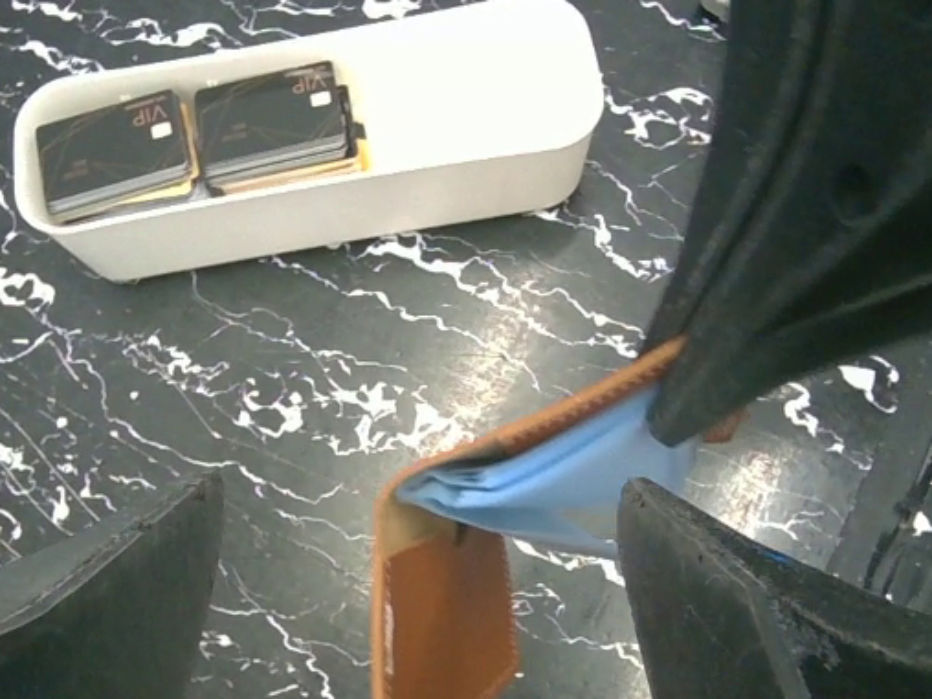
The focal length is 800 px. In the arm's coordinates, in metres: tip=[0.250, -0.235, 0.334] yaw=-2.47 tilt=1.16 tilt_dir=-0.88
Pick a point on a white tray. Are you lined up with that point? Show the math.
White tray: at (477, 81)
Where the gripper would land, going straight down: (426, 522)
Error right in the picture ~ 0.020 m
Error up in the picture ~ 0.330 m
Picture right, in the arm's axes = (cos(yaw), sin(yaw)) = (cos(-2.47), sin(-2.47)) = (-0.783, -0.622)
Picture up, in the arm's axes = (-sin(yaw), cos(yaw)) = (0.622, -0.783)
Move = error right * picture right + error up * picture up = 0.020 * (-0.783, -0.622) + 0.330 * (0.622, -0.783) = (0.190, -0.271) m
Target = tip + move = (0.250, -0.235) + (0.190, -0.271) = (0.440, -0.506) m
Length of the move = sqrt(0.190**2 + (-0.271)**2) = 0.331 m
Lined up (within 0.02 m)? 0.331 >= 0.02, so no
